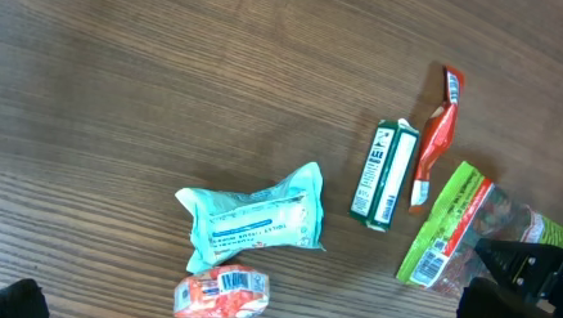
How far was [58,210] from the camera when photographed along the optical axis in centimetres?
32.3

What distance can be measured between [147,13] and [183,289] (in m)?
0.22

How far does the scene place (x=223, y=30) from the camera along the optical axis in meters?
0.35

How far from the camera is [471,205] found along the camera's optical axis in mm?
441

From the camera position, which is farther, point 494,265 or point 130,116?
point 494,265

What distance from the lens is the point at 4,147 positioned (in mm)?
304

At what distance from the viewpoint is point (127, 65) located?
32.7 centimetres

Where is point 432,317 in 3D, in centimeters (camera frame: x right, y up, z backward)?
(16.2, -17.1, -46.1)

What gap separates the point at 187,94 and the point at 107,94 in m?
0.06

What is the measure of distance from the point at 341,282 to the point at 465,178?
0.17 metres

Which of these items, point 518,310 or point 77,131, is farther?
point 77,131

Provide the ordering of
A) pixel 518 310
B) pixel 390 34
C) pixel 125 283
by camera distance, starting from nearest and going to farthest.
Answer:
1. pixel 518 310
2. pixel 125 283
3. pixel 390 34

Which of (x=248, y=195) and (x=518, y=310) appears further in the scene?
(x=248, y=195)

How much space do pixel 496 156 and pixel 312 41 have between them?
244 millimetres

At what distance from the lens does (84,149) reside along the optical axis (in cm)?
32.4

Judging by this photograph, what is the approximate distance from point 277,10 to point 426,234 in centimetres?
26.9

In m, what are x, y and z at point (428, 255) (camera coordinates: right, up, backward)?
(0.151, -0.099, -0.440)

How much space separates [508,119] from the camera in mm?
463

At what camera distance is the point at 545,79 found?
473mm

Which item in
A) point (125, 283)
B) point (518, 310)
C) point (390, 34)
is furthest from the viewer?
point (390, 34)

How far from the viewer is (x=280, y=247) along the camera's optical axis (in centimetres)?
39.0

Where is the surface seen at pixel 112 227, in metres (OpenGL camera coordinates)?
(-0.140, -0.056, -0.338)

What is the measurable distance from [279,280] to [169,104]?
0.625ft
